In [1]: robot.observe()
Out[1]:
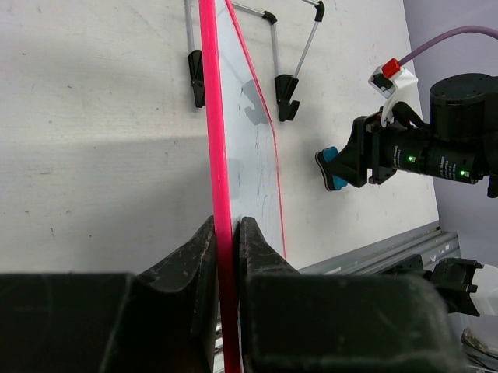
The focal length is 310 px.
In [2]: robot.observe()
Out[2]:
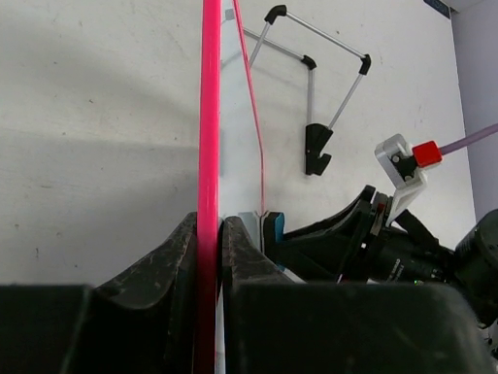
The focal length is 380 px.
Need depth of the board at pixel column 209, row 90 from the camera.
about 13.0 centimetres
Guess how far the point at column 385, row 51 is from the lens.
about 69.4 centimetres
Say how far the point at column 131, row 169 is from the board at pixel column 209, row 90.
about 27.1 centimetres
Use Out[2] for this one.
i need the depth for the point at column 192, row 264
about 9.7 centimetres
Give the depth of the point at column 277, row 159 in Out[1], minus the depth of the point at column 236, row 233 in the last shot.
35.2 centimetres
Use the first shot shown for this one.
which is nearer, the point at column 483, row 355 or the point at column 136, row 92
the point at column 136, row 92
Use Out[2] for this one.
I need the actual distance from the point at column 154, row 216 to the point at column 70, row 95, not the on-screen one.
about 14.3 centimetres
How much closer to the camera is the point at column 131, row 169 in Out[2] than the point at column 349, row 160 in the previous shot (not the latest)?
8.0 centimetres
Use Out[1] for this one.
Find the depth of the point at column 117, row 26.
about 35.3 centimetres
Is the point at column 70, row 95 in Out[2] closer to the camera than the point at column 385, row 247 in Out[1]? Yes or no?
yes
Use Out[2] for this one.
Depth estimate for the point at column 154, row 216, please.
about 38.6 centimetres
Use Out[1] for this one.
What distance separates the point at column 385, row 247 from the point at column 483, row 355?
about 41.6 centimetres
